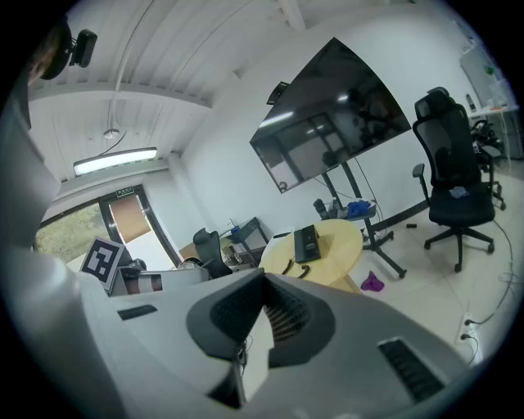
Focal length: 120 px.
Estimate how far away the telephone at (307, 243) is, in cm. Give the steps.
Actual span ~ 11.1 cm
Endpoints: (294, 246), (318, 242)
Span in the image = sqrt((318 - 294)**2 + (246 - 242)**2) = 24 px
Distance = focal length * actual span / span in the image = 120 * 11.1 / 24 = 55.5 cm
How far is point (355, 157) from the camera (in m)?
1.044
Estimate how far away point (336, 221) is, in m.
0.670
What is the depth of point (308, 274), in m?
0.421
